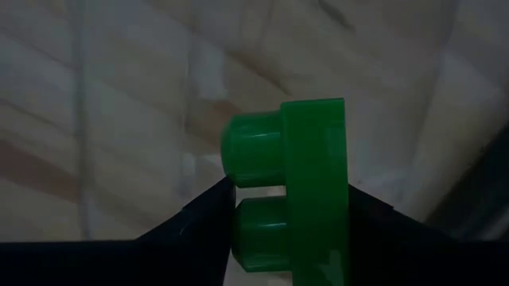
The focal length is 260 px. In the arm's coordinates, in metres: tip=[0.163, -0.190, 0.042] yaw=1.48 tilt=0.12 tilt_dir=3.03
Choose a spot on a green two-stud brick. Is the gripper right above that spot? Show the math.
Green two-stud brick: at (313, 187)
Where the gripper would land: (282, 188)
Gap right in the picture ~ 0.007 m
Gap up in the picture ~ 0.012 m
Picture right, in the arm's axes = (cos(yaw), sin(yaw)) = (cos(1.48), sin(1.48)) = (0.091, 0.996)
Picture up, in the arm's axes = (-sin(yaw), cos(yaw)) = (-0.996, 0.091)
Move = gap right * picture right + gap up * picture up = 0.007 * (0.091, 0.996) + 0.012 * (-0.996, 0.091) = (-0.011, 0.008) m
Goal = tip + move = (0.163, -0.190) + (-0.011, 0.008) = (0.152, -0.182) m
Distance to move = sqrt((-0.011)**2 + 0.008**2) = 0.014 m
Lined up (within 0.02 m)? 0.014 < 0.02, so yes
